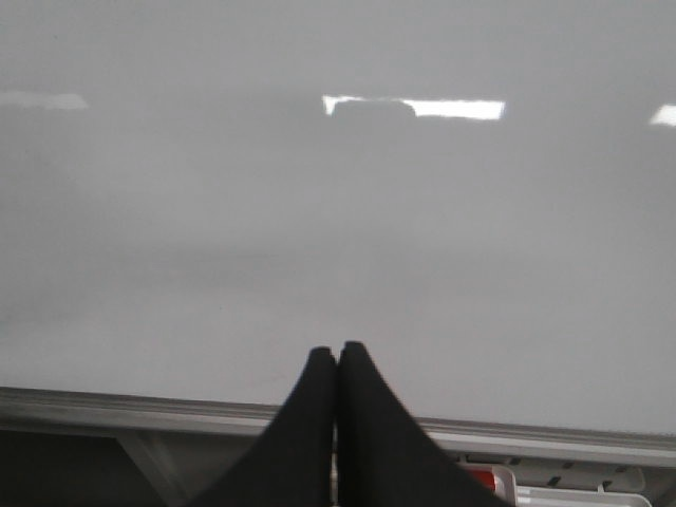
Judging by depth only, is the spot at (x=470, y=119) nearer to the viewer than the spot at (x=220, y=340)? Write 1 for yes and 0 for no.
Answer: 1
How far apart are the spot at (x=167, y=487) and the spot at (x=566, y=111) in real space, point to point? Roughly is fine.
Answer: 47 cm.
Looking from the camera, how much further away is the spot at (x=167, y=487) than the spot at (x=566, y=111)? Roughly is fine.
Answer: 25 cm.
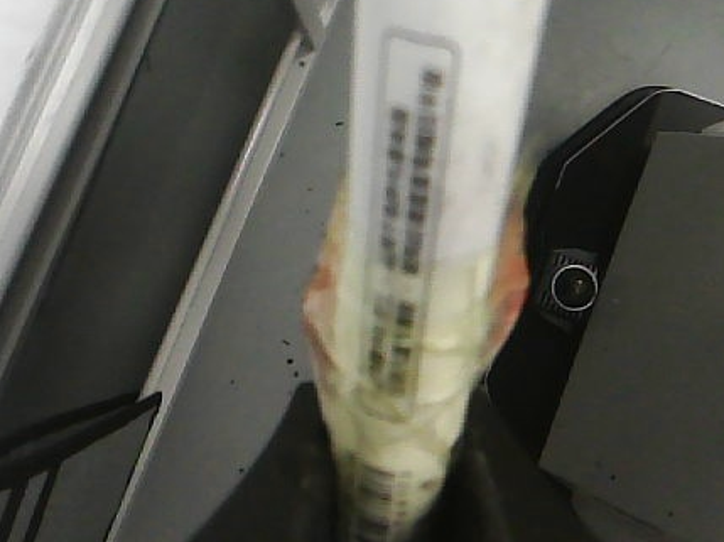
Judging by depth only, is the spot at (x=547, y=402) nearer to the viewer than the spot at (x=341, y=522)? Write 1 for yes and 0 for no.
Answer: 0
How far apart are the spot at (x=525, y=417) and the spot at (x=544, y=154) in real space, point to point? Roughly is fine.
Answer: 35 cm.
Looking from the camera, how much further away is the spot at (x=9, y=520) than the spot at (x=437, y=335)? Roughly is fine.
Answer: 35 cm.
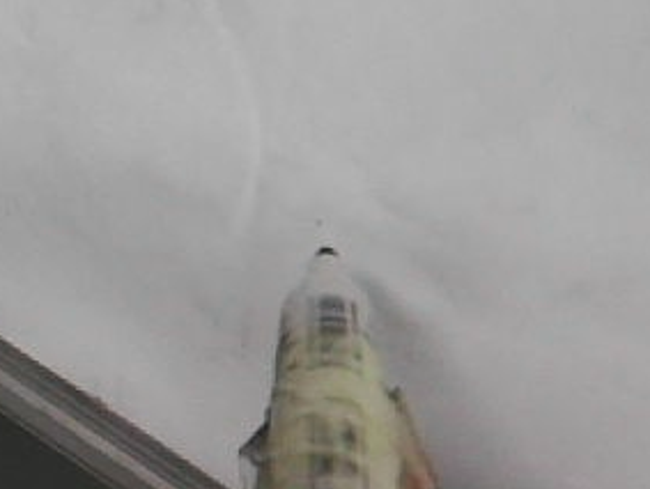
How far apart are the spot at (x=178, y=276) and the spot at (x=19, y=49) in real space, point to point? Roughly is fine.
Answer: 6 cm.
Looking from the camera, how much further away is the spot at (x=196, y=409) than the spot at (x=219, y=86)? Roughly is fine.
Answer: 5 cm.
